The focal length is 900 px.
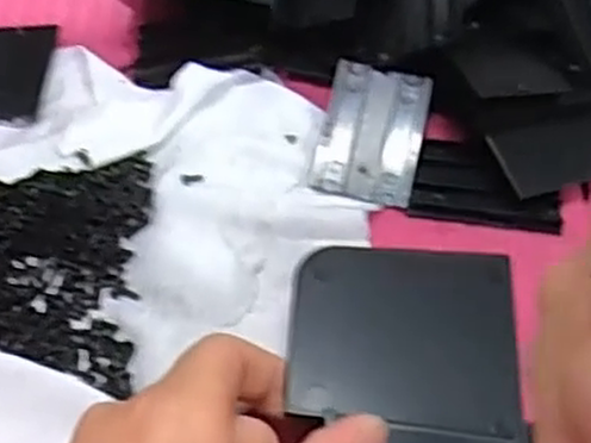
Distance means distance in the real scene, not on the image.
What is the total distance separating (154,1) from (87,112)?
0.262 feet

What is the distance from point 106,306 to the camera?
31.4 centimetres

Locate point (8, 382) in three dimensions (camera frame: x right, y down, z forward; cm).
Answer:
(-9.5, 5.4, 29.7)

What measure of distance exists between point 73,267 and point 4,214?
3.4 centimetres

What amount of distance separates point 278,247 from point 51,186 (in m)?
0.087

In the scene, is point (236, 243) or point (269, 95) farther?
point (269, 95)

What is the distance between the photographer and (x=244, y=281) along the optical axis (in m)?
0.323

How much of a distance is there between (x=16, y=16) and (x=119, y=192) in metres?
0.123

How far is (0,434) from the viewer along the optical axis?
0.287 m

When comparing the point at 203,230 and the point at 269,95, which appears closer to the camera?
the point at 203,230

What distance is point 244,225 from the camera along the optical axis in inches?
13.03

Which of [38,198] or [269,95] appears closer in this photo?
[38,198]

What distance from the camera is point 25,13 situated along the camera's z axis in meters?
0.400

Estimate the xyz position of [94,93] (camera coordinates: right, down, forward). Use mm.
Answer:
(-83, -53, 366)

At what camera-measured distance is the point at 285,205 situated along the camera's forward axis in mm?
334

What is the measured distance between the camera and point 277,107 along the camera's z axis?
0.360 metres

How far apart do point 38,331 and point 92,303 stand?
2.1 cm

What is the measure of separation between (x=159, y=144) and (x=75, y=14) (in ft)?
0.303

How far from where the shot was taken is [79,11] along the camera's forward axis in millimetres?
399

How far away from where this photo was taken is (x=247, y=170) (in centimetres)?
34.8

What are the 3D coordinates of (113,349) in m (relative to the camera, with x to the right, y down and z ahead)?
(-0.062, 0.043, 0.305)
